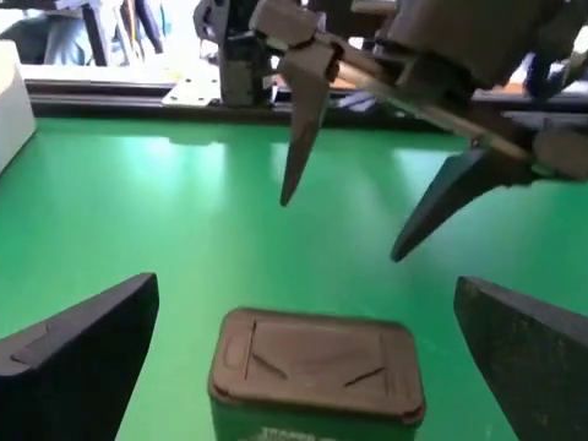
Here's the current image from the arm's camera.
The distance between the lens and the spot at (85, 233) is 268 mm.
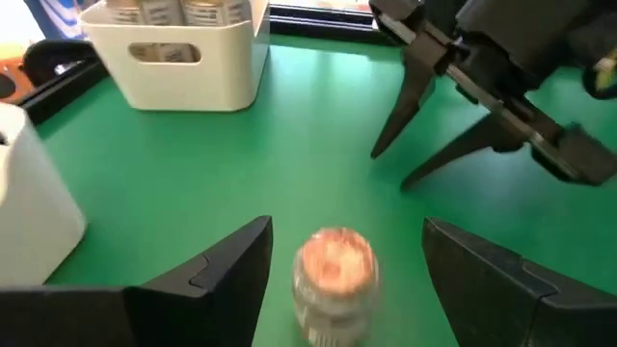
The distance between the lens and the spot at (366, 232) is 206 mm.
